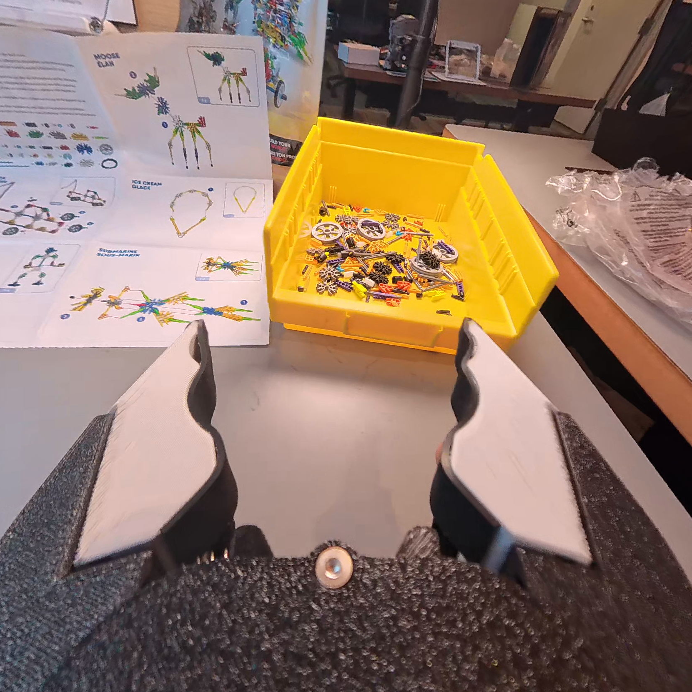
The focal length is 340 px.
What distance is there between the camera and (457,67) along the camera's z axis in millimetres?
1561

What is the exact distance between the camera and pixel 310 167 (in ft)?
1.234

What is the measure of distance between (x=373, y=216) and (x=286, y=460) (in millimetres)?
368

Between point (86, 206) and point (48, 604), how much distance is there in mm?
491

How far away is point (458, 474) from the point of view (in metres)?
0.071

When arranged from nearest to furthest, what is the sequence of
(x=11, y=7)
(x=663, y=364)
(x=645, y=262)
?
(x=663, y=364) < (x=645, y=262) < (x=11, y=7)

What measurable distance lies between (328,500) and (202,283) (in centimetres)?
24.3

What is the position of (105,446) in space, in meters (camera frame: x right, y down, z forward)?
(-0.055, 0.023, 0.074)

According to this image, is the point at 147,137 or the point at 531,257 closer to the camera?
the point at 531,257

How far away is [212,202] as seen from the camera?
1.420 feet

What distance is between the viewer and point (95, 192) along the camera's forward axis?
0.418 meters

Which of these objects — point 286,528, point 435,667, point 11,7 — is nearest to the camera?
point 435,667

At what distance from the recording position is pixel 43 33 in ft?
1.072

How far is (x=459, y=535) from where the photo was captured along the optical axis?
7.1cm

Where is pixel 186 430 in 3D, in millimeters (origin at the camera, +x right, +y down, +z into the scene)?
(-38, 20, 79)

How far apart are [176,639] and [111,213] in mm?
478

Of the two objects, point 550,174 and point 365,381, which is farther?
point 550,174

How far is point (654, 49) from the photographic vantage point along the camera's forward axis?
244.2cm

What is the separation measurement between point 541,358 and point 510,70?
1899 mm

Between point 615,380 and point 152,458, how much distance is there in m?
0.392

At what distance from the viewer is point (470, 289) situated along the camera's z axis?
36.8 centimetres

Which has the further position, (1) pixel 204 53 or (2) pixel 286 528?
(1) pixel 204 53

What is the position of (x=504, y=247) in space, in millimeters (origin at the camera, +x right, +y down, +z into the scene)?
(148, -92, 319)
